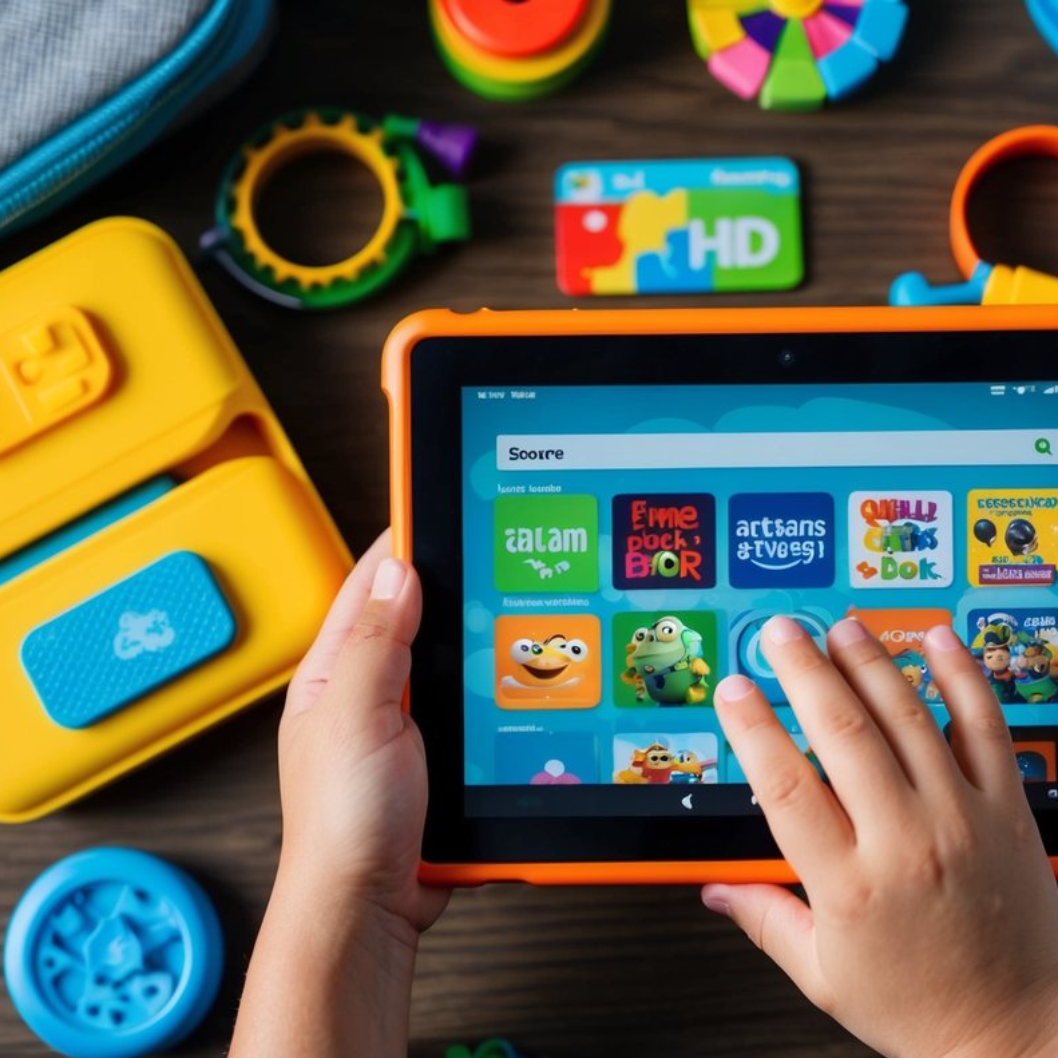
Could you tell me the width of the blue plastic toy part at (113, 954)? 2.8 inches.
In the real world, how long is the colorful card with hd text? 3.2 inches.
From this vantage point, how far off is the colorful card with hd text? 29.7 inches.
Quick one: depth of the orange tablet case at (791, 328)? 26.7 inches.
